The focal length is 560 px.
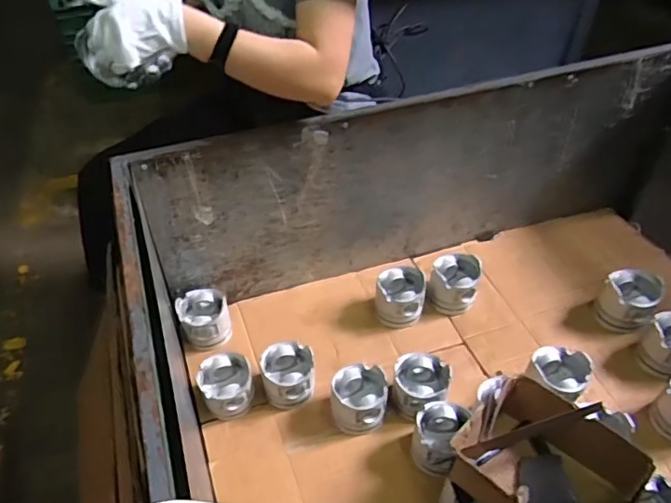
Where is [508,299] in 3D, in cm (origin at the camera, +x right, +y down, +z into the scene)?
(34.0, 9.8, 113.1)

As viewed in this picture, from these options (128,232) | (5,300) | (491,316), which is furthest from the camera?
(5,300)

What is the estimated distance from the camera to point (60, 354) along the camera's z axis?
1.559 metres

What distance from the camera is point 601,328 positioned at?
1043 mm

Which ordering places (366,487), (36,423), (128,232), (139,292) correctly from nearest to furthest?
(139,292)
(128,232)
(366,487)
(36,423)

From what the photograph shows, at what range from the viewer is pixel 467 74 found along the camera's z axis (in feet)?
5.365

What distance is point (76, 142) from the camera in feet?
7.110

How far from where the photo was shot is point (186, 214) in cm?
94.5

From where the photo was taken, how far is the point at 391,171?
109.9cm

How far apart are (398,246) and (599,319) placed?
1.287ft

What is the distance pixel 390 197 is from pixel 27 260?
1.071 m

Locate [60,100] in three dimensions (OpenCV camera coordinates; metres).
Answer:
(-1.171, -0.640, 2.362)

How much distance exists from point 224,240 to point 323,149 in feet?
0.799

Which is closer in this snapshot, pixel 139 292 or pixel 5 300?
pixel 139 292

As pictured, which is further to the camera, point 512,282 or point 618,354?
point 512,282

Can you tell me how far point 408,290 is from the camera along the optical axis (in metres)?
1.085

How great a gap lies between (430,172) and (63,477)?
110.7 cm

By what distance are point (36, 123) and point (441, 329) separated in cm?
203.3

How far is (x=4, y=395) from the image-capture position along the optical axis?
4.184ft

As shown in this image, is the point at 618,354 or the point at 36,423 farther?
the point at 36,423

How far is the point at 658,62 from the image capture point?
1.057 metres

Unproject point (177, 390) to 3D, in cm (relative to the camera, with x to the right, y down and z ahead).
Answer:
(-26.5, 23.3, 90.0)

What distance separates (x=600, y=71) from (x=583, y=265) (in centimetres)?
35.9
